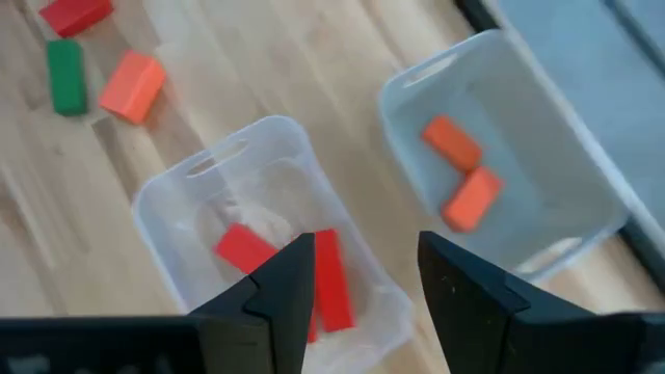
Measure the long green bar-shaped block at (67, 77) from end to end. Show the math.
Physical span ~ 7.7 cm
Opposite edges: (63, 39), (71, 115)
Span in the image = sqrt((71 - 63)**2 + (115 - 39)**2) = 76 px
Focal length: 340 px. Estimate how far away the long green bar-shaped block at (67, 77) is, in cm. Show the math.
Distance = focal length * physical span / span in the image = 340 * 7.7 / 76 = 34.4 cm
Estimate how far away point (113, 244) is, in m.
0.310
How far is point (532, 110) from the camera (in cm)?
30.7
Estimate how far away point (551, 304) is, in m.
0.061
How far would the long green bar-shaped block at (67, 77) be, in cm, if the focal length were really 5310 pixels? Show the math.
Distance = focal length * physical span / span in the image = 5310 * 7.7 / 76 = 538.0 cm
